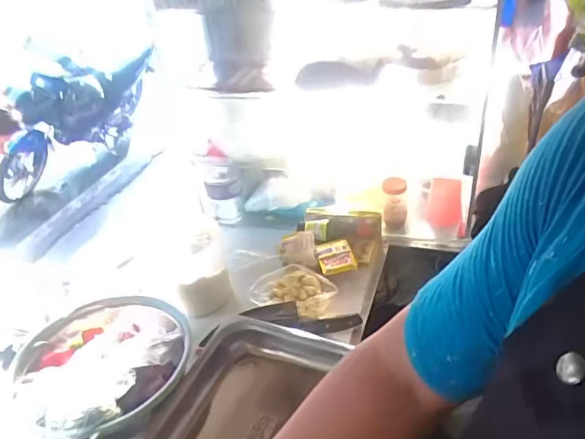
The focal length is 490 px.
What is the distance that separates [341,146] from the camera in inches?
40.96

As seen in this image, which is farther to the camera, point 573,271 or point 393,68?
point 393,68

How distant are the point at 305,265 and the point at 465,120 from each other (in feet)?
1.410

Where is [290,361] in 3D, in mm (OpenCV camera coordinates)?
(-2, 235, 794)

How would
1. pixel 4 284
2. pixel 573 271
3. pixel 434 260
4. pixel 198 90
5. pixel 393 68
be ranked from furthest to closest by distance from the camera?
1. pixel 4 284
2. pixel 434 260
3. pixel 198 90
4. pixel 393 68
5. pixel 573 271

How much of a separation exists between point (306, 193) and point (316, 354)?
47.1 cm

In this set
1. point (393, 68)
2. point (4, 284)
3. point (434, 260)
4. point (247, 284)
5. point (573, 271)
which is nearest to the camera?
point (573, 271)

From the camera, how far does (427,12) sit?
82.6 cm

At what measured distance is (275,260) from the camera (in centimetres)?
97.9

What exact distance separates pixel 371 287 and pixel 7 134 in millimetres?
1398

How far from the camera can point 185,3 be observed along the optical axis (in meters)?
0.839

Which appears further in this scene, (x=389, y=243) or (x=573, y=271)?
(x=389, y=243)

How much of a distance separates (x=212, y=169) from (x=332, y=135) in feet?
0.921

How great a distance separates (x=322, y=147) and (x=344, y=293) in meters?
0.310

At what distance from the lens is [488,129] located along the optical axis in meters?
0.969

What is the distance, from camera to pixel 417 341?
372 mm

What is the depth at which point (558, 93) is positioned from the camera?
52.69 inches

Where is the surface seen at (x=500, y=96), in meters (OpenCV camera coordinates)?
(0.412, -0.243, 0.954)

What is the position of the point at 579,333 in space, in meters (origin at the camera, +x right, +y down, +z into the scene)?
(0.132, 0.052, 0.211)

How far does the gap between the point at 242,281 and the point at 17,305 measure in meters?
1.336

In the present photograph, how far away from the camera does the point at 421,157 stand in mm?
1107

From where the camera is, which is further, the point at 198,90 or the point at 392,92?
the point at 198,90

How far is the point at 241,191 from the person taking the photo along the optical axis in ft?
3.904
